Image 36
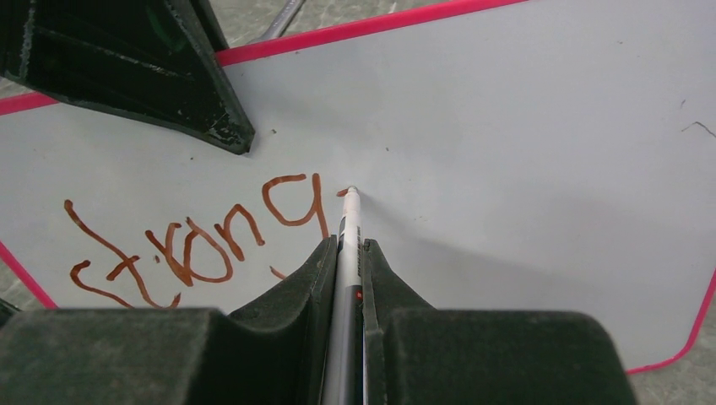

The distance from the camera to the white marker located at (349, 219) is 15.7 cm.
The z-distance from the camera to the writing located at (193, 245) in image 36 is 19.2 cm.
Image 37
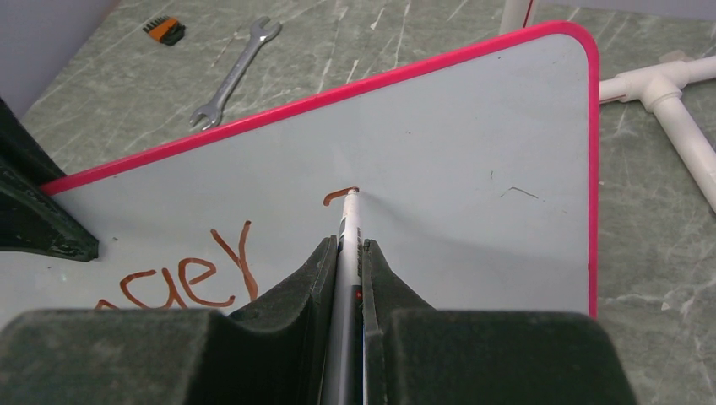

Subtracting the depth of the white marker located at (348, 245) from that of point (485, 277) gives 8.9 cm.
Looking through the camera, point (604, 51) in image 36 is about 16.9 cm away.
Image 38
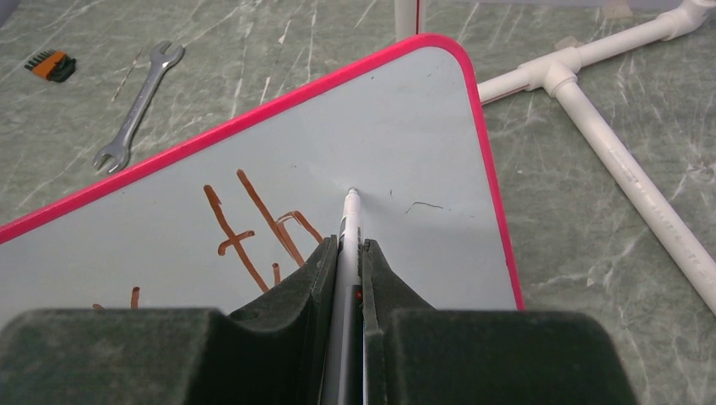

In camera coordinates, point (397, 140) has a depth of 18.7 cm.
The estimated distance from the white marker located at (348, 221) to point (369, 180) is 4.2 cm.
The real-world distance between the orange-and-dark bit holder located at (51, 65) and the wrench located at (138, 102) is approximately 17.7 cm.
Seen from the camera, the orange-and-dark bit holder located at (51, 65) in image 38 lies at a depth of 55.0 cm.
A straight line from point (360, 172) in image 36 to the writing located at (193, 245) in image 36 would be 9.6 cm long.
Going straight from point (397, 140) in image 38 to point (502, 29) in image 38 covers 41.3 cm.
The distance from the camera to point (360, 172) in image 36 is 18.5 cm.
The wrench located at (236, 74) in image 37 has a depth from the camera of 54.9 cm.
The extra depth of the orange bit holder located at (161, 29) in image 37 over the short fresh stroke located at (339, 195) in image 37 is 41.6 cm.
